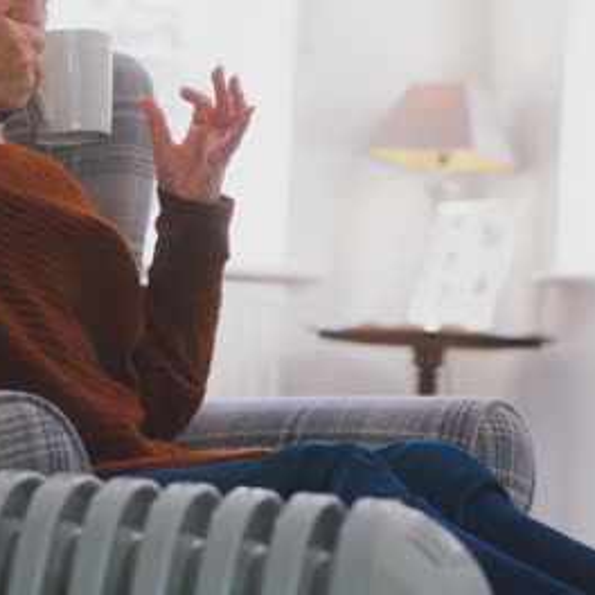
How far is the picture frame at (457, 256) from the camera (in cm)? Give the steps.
Opposite edges: (485, 198), (447, 327)
True size ≈ 32.1 cm
Size in pixels = √((485 − 447)² + (327 − 198)²) = 134 px
Focal length ≈ 1280 px
Distance from the camera = focal length × true size / size in pixels = 1280 × 32.1 / 134 = 306.6 cm
